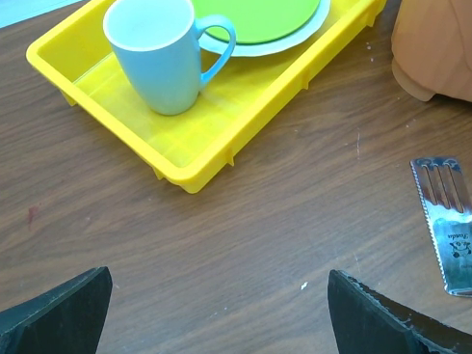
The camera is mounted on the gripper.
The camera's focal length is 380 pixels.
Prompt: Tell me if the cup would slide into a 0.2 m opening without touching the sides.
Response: yes

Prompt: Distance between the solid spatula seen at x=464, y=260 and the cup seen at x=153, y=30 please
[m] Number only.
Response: 0.360

